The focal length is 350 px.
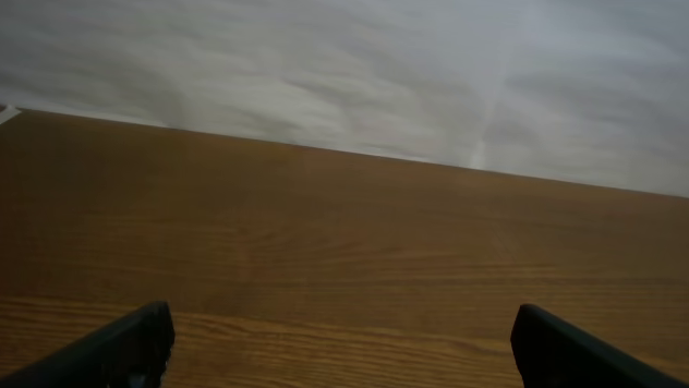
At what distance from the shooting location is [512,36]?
553 millimetres

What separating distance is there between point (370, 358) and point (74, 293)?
25.9 cm

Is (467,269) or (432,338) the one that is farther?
(467,269)

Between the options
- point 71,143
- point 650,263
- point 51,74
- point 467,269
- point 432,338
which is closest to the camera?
point 432,338

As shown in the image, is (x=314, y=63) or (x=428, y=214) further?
(x=314, y=63)

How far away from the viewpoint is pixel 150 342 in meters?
0.089

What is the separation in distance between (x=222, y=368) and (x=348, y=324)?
10.9 cm

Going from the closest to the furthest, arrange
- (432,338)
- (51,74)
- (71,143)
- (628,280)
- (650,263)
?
(432,338) < (628,280) < (650,263) < (71,143) < (51,74)

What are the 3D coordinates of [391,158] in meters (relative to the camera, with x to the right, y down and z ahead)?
(0.088, -0.066, 0.659)

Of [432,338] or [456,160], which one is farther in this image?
[456,160]

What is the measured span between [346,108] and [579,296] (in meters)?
0.427

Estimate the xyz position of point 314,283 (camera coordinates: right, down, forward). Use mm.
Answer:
(-30, 89, 350)

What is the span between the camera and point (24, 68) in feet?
1.868

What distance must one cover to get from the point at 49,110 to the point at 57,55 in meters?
0.106

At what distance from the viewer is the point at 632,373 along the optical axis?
0.062 meters

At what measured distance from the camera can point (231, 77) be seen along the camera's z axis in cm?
58.2

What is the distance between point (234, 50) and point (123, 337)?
56.2cm

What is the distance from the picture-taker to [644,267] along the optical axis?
46.2 cm

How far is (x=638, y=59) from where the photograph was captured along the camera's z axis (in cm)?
57.2

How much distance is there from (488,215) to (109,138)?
60.7 cm

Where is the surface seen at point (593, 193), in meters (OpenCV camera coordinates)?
(0.461, -0.001, 0.657)

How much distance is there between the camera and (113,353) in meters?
0.076

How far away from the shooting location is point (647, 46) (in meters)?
0.562
